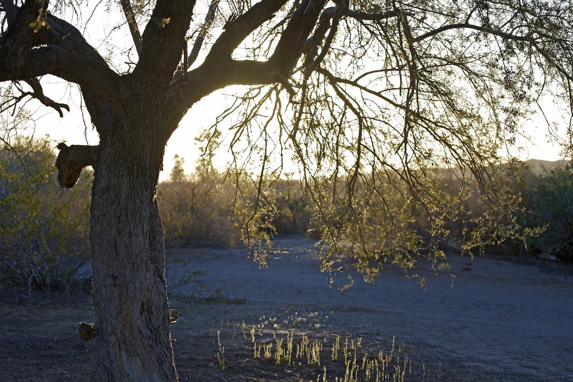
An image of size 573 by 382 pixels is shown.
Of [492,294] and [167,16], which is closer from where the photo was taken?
[167,16]

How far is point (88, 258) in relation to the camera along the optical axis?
36.5ft

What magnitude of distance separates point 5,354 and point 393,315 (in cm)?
645

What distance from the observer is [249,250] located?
22.4ft

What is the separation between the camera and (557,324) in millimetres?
10516

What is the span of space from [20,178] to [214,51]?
6.91m

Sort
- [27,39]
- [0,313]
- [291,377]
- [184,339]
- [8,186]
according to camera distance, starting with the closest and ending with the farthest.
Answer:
[27,39] < [291,377] < [184,339] < [0,313] < [8,186]

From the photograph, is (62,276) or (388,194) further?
(62,276)

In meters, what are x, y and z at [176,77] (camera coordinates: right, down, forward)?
(-0.94, -0.98, 5.29)

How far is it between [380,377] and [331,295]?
21.9 feet

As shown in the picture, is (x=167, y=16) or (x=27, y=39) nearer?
(x=27, y=39)

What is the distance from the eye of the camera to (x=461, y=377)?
6613mm

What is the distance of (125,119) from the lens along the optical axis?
449 cm

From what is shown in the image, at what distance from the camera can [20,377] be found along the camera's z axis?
19.7 ft

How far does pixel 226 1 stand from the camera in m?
6.07

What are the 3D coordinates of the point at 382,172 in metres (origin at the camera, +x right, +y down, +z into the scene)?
(1.05, -0.20, 6.70)

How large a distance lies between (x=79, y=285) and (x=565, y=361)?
26.6 ft

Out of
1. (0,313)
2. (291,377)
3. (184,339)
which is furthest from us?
(0,313)

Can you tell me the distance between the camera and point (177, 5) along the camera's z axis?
4418 mm

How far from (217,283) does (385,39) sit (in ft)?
29.5

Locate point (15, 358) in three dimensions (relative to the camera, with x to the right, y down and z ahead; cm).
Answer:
(-301, 185, 682)

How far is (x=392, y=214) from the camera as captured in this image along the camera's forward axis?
23.9 feet

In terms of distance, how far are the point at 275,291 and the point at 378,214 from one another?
283 inches
